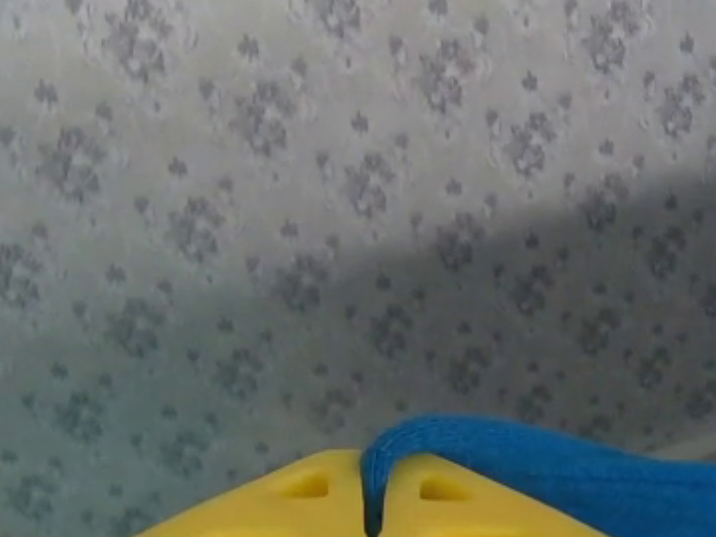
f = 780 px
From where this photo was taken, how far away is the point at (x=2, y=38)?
40.4cm
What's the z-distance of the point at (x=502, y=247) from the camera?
57.6cm
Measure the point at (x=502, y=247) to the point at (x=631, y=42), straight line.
16.9cm
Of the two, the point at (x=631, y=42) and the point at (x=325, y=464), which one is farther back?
the point at (x=631, y=42)
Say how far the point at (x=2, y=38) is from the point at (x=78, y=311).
18.6cm
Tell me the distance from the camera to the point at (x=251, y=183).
49.4cm
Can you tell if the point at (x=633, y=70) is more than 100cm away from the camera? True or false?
false
